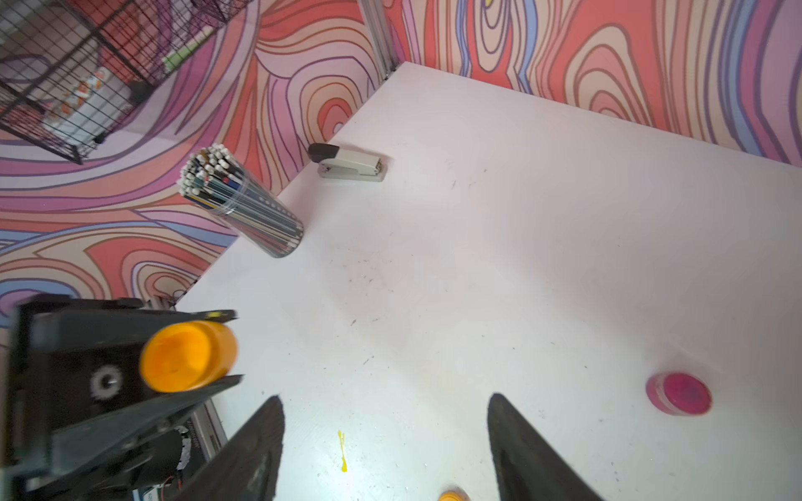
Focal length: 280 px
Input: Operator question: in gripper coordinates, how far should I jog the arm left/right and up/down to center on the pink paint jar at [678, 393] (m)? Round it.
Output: You'd move 0.25 m right and 0.13 m down.
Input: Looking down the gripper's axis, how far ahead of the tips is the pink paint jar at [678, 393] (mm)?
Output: The pink paint jar at [678, 393]: 106 mm.
